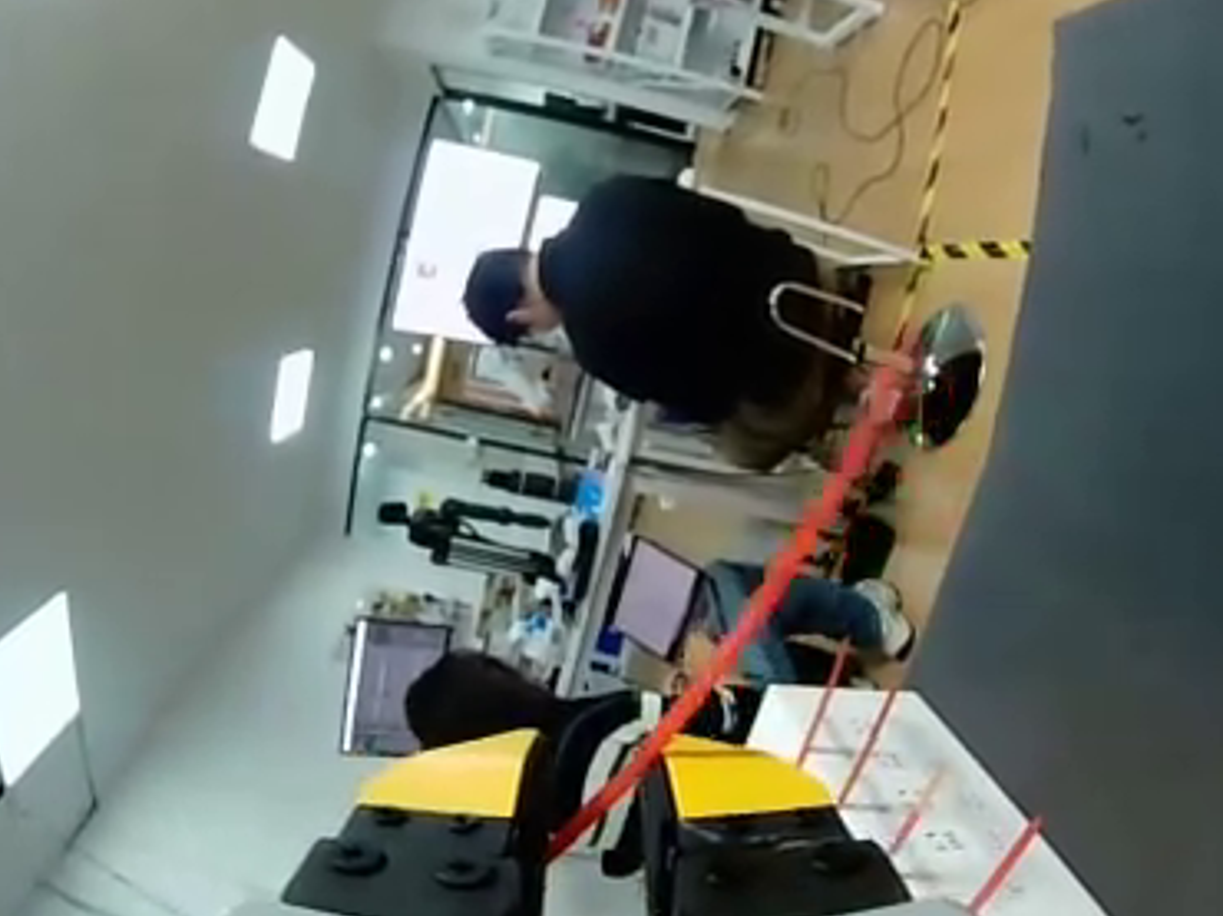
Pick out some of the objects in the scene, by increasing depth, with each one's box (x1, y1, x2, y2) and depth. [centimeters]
1. computer monitor: [608, 536, 704, 661]; 161.9 cm
2. computer monitor: [340, 618, 453, 757]; 236.1 cm
3. black tripod: [377, 499, 555, 582]; 414.2 cm

